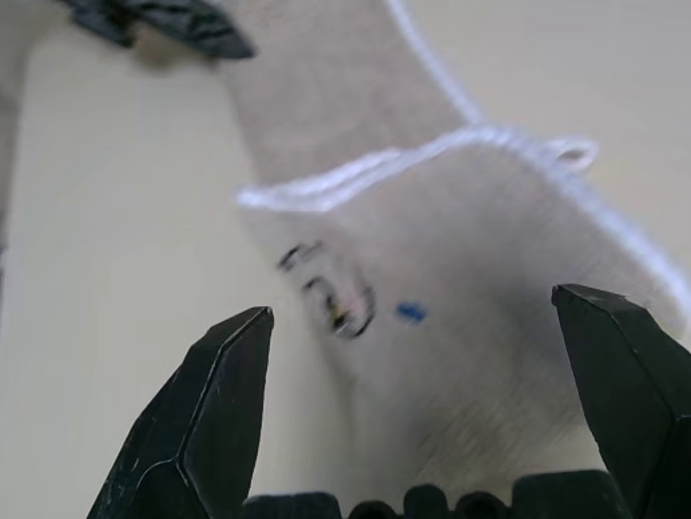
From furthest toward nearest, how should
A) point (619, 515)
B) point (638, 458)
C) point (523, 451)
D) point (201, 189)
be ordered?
point (201, 189) → point (523, 451) → point (638, 458) → point (619, 515)

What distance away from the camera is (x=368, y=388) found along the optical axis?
0.184 metres

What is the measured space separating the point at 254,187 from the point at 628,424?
19.0 cm

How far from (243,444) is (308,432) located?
0.082 metres

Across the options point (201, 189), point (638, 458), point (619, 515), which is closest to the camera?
point (619, 515)

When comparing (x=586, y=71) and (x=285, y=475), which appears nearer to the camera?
(x=285, y=475)

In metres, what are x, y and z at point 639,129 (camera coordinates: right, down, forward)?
(0.145, -0.064, 0.259)

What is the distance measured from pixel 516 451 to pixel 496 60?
0.216 metres

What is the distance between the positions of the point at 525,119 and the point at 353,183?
10.1cm

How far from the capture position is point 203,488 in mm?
81

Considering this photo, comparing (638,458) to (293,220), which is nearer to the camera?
(638,458)

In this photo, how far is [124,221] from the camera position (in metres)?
0.238

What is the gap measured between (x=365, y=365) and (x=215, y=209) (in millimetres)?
103

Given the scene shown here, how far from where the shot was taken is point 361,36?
306 mm

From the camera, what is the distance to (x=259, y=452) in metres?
0.176

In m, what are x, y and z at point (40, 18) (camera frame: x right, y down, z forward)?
(-0.197, -0.156, 0.341)

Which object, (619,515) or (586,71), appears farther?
(586,71)

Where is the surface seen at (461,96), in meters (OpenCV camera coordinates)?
(0.060, -0.084, 0.274)

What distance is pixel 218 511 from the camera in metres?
0.085

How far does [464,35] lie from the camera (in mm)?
309

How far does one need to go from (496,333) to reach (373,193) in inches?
3.07

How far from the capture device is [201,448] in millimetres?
83

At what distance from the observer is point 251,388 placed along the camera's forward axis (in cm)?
11.0
